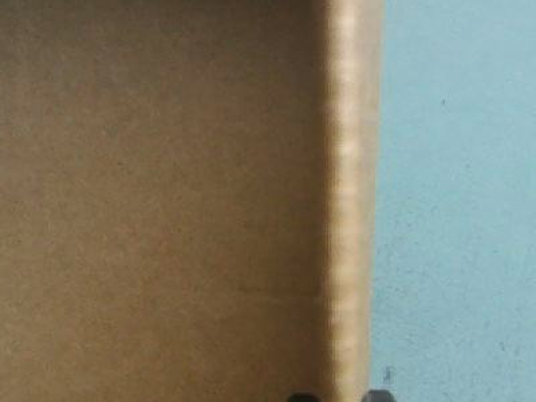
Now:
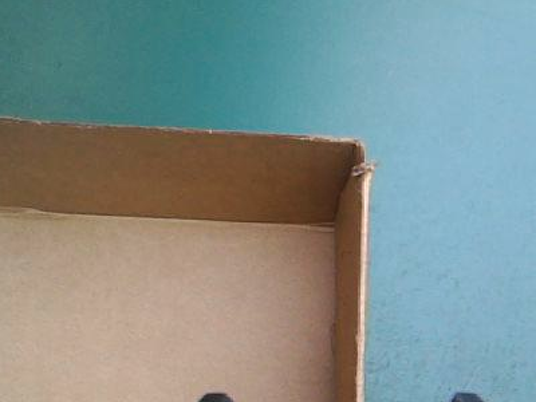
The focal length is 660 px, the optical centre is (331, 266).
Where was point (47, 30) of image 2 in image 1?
out of view
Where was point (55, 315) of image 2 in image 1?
out of view
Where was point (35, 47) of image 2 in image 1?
out of view
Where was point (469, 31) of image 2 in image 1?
out of view
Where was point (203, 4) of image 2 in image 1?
out of view
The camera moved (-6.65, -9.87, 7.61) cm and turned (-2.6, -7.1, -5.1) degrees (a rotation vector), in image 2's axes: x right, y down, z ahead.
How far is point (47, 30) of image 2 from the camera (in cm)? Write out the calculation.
In image 1: out of view, so can't triangulate
Depth by eye ≈ 42.1 cm
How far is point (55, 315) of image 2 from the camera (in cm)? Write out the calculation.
In image 1: out of view, so can't triangulate
Depth by eye ≈ 37.4 cm
